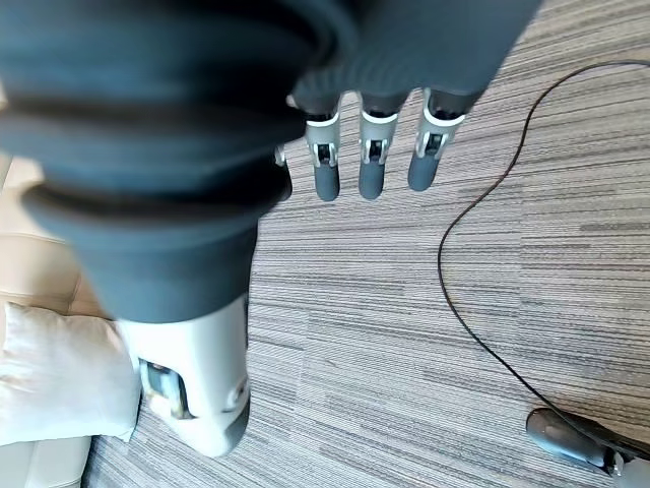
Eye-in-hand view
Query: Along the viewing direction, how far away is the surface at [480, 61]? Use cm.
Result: 7.0 cm
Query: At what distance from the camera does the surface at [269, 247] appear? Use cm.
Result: 90.9 cm
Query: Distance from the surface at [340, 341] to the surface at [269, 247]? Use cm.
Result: 33.7 cm
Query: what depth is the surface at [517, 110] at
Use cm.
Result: 61.5 cm
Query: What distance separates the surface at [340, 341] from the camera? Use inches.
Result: 28.9 in
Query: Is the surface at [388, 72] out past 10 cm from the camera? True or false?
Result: False
